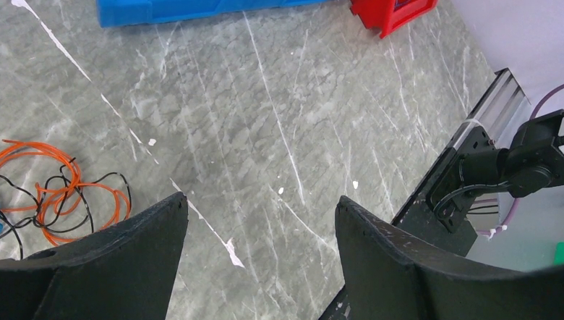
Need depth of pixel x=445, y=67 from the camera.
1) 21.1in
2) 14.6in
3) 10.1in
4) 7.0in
1)
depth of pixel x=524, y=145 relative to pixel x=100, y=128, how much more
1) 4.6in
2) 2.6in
1)
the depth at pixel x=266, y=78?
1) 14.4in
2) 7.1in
1)
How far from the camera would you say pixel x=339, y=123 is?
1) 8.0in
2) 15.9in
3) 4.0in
2)
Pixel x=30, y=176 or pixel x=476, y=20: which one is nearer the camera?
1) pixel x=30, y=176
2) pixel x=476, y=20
1)
